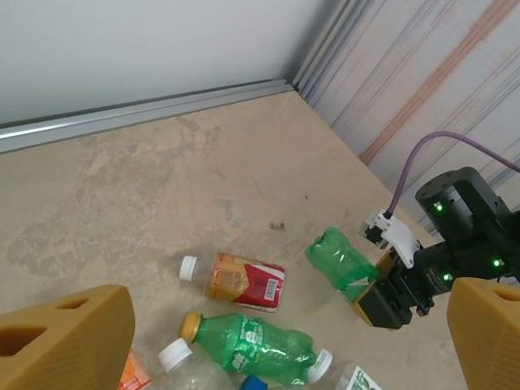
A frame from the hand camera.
Prompt: A vertical partition drawn in the image halfway between the green bottle at [331, 254] and the ribbed white cap at [178, 350] splits the picture in two. Which part holds the ribbed white cap at [178, 350]: right or left?
Response: left

Prompt: Which sits closer to the frame's right border: the green bottle at [331, 254] or the ribbed white cap at [178, 350]?
Response: the green bottle

